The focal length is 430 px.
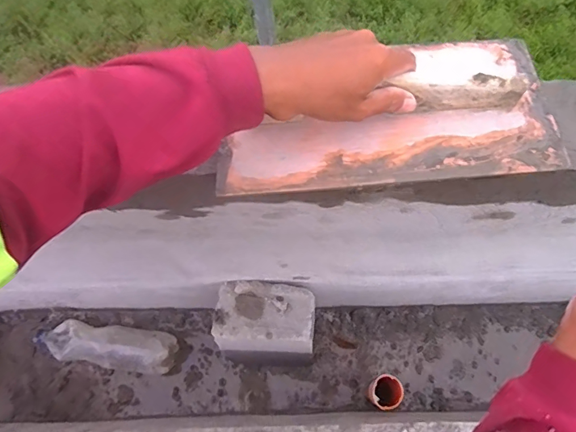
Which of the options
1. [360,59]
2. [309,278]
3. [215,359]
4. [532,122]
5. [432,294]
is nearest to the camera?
[360,59]

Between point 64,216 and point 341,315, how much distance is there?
80.4 centimetres

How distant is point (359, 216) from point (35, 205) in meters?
0.323

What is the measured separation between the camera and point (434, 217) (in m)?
0.511

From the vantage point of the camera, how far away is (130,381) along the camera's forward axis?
3.334 feet

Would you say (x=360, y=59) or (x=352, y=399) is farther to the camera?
(x=352, y=399)

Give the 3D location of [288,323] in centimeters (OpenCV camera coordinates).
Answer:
(0.3, 19.5, 78.4)

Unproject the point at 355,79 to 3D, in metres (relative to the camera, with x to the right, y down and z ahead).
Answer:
(0.055, -0.110, 0.336)

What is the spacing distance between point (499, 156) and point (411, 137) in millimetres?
84

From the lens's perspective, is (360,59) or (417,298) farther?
(417,298)

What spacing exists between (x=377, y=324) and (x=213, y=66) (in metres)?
0.837

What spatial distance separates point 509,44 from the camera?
432 mm

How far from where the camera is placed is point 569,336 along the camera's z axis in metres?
0.276

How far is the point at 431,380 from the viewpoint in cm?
96.5

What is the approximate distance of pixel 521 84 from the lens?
14.90 inches

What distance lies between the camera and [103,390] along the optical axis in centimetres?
101.1

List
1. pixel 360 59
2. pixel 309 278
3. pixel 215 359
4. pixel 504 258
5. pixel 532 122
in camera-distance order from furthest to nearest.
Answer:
pixel 215 359, pixel 309 278, pixel 504 258, pixel 532 122, pixel 360 59

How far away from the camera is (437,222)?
1.732 feet

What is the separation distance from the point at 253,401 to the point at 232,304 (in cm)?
30.0

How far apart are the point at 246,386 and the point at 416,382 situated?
38.9 centimetres

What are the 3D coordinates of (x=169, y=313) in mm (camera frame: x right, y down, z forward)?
(-276, 231, 1058)

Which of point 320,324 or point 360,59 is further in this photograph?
point 320,324

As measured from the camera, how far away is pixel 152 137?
1.007 feet
